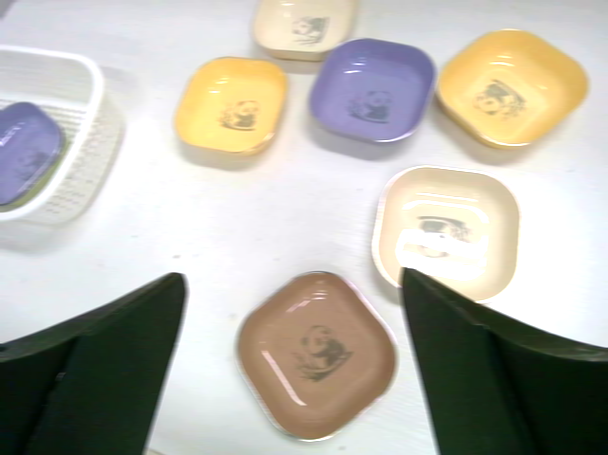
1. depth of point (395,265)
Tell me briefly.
Measured from the camera, point (395,265) is 0.416 m away.
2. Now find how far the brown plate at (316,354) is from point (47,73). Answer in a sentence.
The straight-line distance between point (47,73) and the brown plate at (316,354) is 0.540 m.
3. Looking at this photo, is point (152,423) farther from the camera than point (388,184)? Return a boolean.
False
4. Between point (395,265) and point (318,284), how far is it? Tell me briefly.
Point (318,284) and point (395,265) sit about 0.087 m from each other.
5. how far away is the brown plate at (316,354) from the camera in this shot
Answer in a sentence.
In camera coordinates, the brown plate at (316,354) has a depth of 0.399 m.
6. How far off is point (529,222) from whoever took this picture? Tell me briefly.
Point (529,222) lies at roughly 0.409 m from the camera.
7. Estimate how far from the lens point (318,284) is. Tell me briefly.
The distance from the camera to point (318,284) is 0.418 m.
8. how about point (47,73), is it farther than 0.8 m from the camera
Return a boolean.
False
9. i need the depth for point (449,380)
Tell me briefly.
Along the camera's viewing axis, point (449,380) is 0.100 m out.
